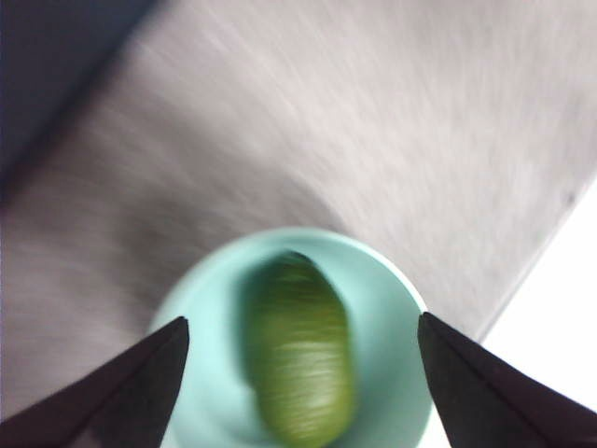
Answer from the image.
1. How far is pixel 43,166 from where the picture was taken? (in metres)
about 0.202 metres
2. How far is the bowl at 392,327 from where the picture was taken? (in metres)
about 0.199 metres
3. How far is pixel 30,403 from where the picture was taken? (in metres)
about 0.202 metres
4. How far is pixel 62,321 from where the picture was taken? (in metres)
about 0.204 metres
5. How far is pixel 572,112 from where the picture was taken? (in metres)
about 0.258 metres
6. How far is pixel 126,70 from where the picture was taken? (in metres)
about 0.208 metres
